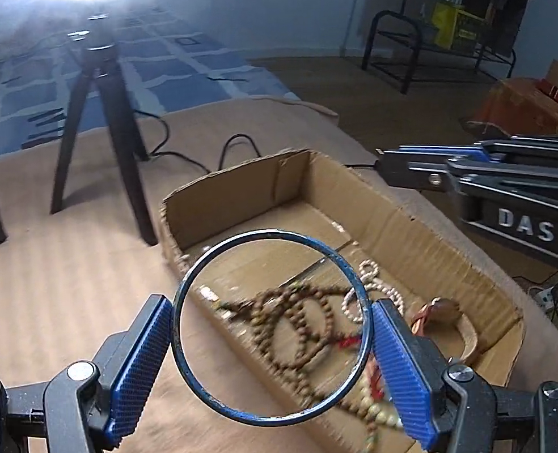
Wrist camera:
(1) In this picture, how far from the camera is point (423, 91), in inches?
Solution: 68.1in.
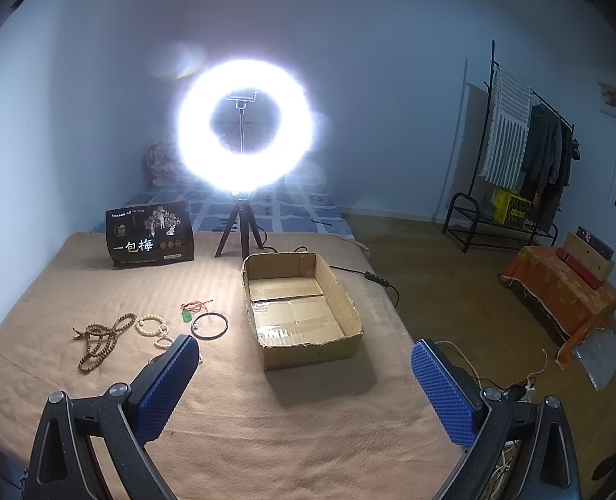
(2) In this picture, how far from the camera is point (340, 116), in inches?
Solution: 64.9in.
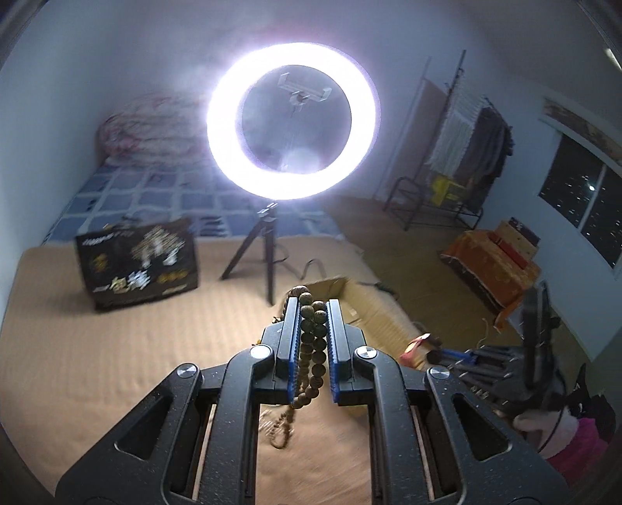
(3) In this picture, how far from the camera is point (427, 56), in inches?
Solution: 57.8in.
